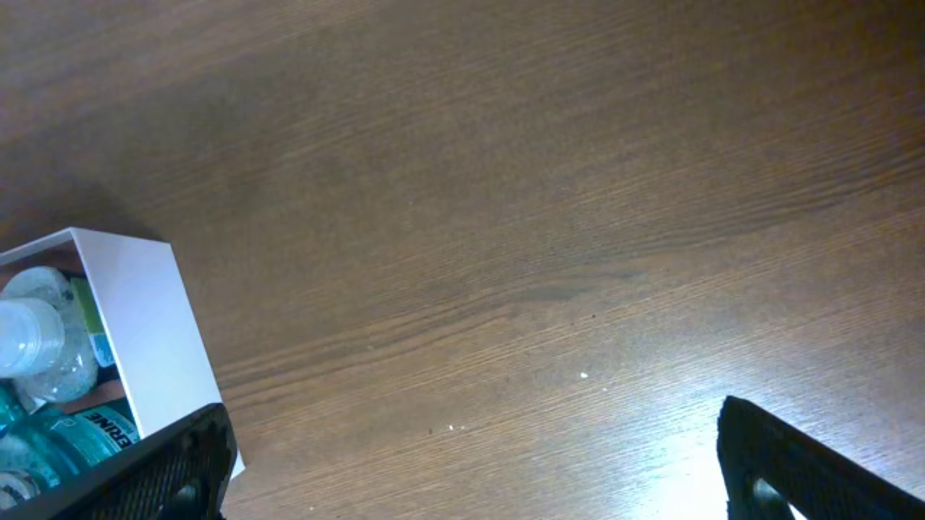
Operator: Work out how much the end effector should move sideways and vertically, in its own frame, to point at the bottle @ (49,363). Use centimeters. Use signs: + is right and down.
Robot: [-22.8, 8.9]
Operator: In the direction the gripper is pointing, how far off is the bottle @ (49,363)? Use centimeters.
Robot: 13.7
